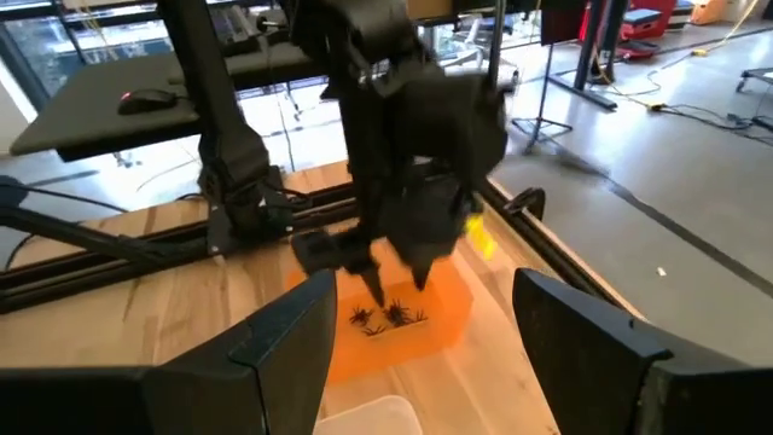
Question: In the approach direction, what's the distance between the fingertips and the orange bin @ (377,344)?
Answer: 0.223 m

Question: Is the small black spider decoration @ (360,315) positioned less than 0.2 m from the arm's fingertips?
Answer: no

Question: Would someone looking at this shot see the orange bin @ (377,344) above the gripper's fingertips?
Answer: no

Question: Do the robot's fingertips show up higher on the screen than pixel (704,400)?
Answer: yes

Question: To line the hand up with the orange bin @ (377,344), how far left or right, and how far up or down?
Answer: left by 0.028 m and down by 0.198 m

